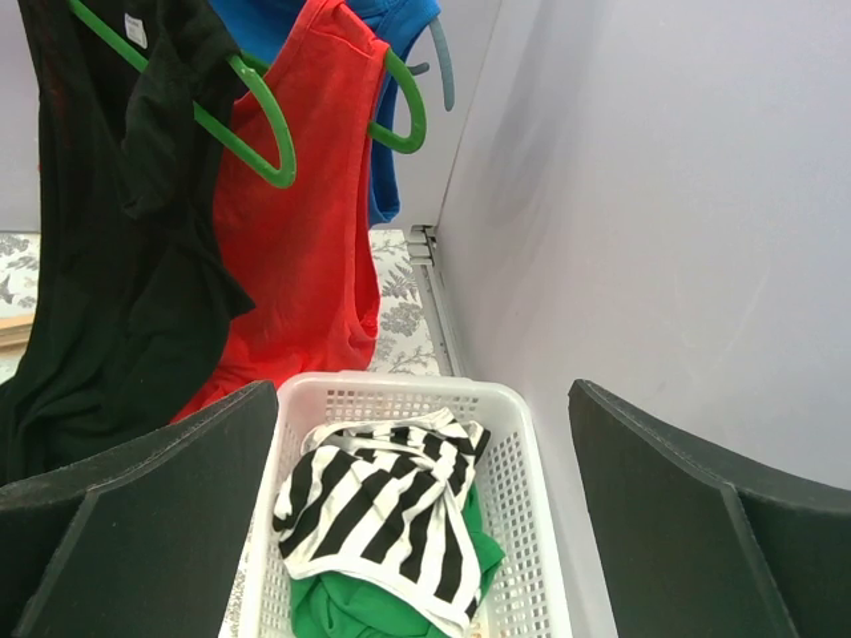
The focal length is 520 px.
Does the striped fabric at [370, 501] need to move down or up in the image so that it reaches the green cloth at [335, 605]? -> Down.
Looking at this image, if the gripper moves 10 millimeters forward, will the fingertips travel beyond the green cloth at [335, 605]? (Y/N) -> N.
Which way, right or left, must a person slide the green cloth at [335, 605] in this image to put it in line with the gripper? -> Right.
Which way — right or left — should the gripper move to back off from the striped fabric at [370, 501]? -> Right.
